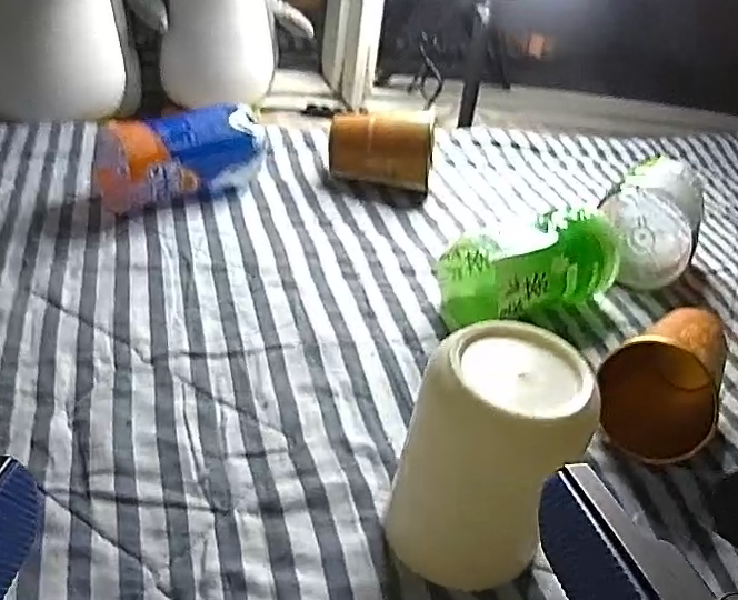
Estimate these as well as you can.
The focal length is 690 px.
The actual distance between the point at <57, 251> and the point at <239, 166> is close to 159 mm.
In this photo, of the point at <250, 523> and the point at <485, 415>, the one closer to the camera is the point at <485, 415>.
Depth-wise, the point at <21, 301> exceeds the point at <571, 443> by 145 mm.
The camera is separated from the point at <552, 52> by 880 mm.
